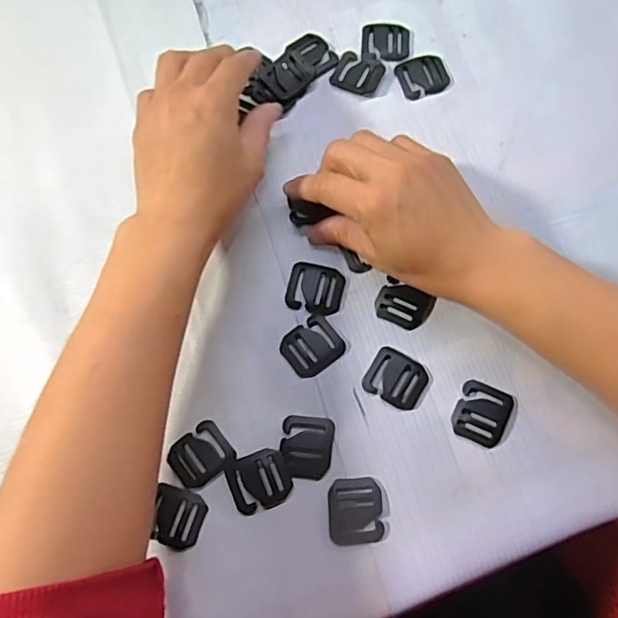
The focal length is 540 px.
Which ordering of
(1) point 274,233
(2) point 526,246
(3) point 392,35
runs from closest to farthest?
(2) point 526,246 < (1) point 274,233 < (3) point 392,35

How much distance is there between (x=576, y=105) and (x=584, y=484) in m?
0.25

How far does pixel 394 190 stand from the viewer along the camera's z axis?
28.8 cm

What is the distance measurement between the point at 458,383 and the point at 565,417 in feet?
0.22

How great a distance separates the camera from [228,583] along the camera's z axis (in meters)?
0.29

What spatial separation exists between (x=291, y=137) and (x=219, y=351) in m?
0.16

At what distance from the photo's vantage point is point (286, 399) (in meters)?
0.33

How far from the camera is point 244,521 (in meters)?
0.31

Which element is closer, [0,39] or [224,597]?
[224,597]

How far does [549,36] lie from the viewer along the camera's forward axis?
38.8cm

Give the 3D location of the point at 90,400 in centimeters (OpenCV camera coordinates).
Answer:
(-9.6, 4.2, 24.5)

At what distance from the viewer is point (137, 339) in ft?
0.86

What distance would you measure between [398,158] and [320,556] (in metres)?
0.23

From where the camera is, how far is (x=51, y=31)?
1.413 feet

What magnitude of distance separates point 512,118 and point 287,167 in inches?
6.26

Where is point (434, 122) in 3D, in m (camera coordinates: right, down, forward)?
(0.089, -0.129, 0.378)

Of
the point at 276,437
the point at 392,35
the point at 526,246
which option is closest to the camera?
the point at 526,246

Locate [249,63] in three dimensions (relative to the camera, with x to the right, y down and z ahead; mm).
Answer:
(-35, -149, 342)

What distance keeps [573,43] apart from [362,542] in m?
0.37

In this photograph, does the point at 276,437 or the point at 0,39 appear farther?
the point at 0,39

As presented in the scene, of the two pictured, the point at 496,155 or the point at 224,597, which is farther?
the point at 496,155

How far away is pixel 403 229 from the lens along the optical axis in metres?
0.29

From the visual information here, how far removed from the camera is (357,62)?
1.300 ft
